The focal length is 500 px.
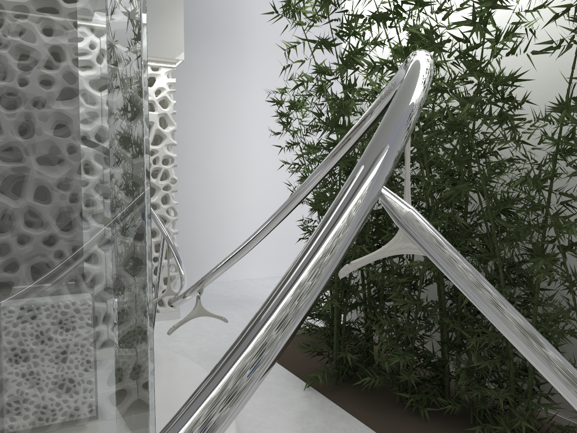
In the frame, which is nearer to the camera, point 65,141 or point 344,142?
point 65,141

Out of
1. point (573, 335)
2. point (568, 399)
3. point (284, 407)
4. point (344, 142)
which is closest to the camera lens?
point (568, 399)

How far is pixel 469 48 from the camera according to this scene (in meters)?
3.04

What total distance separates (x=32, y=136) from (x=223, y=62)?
784 cm

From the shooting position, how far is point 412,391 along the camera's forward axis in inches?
146

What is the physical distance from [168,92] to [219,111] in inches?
105

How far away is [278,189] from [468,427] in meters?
6.37

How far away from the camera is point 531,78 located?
3.62 metres

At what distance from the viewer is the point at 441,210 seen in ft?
11.4

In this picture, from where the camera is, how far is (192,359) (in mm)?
4731

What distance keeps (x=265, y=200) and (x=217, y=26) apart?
125 inches

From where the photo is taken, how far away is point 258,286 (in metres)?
8.42

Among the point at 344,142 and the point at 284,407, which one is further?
the point at 284,407

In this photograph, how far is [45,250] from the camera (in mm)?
1367

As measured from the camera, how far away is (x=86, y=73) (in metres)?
1.39

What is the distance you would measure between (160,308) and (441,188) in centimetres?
403

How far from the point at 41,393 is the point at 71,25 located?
1017 mm

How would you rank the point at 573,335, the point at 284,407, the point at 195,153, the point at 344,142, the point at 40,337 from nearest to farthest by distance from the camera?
the point at 40,337 < the point at 344,142 < the point at 573,335 < the point at 284,407 < the point at 195,153

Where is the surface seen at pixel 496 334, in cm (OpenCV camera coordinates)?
(135, 76, 324)

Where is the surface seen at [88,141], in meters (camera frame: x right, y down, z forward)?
(-0.56, -0.21, 1.40)

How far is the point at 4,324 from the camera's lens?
1329mm

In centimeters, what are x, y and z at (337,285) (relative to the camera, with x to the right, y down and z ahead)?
(41, 57, 417)

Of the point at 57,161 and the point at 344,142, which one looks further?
the point at 344,142
